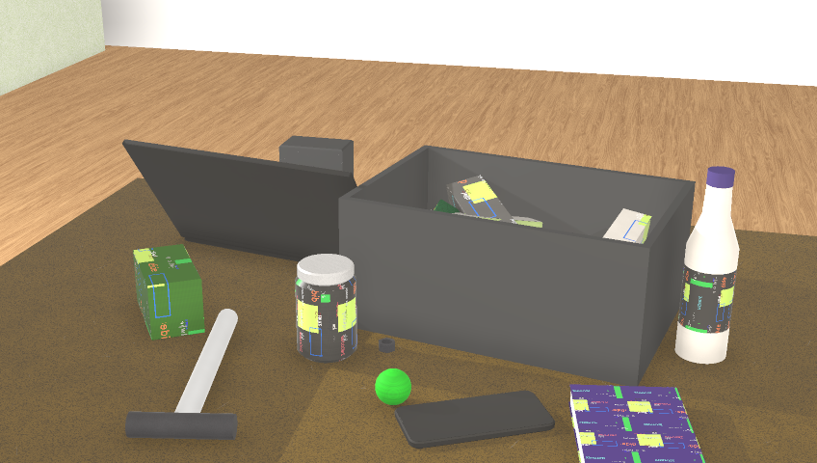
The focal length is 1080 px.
From this vantage point, how far off is the spot at pixel column 179, row 186? (in metres) Just the number.
Answer: 1.51
Where along the depth axis is the phone at column 473, row 419, counting from the camera? (in metres) Just the number.
Answer: 1.14
The bottle at column 709, row 275 is less than 2 metres from camera, true?
Answer: yep
What's the camera's distance to the hammer at column 193, row 397? (in metres) Just the number.
Answer: 1.14
Give me the range from the camera to the spot at pixel column 718, row 327. (in metres) Just the number.
Answer: 1.26
Tell which is farther away: the spot at pixel column 203, row 423 or the spot at pixel column 212, row 196.
Answer: spot at pixel column 212, row 196
Between the jar at column 326, row 308 and the phone at column 473, row 419, what's the distance? (in metres) Just the number.
Answer: 0.22
